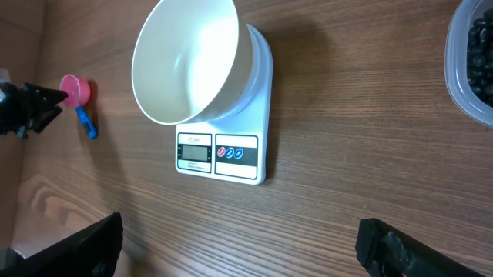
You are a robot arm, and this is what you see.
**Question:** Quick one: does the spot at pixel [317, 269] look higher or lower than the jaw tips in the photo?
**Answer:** lower

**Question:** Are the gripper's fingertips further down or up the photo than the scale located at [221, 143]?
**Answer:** down

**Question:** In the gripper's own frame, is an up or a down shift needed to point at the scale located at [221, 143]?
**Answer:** down

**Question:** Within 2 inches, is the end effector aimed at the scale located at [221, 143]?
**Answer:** no

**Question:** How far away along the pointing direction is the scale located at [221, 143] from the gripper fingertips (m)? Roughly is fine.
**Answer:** ~0.23 metres

